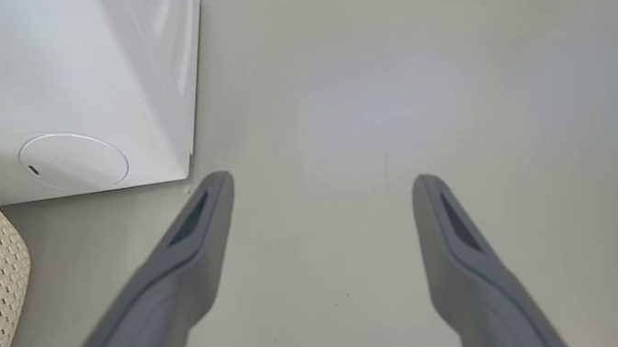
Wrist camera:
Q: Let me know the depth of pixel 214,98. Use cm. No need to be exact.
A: 62 centimetres
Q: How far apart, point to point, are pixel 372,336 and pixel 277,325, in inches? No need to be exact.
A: 3 inches
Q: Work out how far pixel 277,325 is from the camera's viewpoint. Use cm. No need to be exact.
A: 45 centimetres
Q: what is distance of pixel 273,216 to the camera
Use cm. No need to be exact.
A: 51 centimetres
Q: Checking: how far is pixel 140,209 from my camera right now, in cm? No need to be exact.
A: 53 centimetres
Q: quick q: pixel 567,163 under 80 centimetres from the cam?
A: Yes
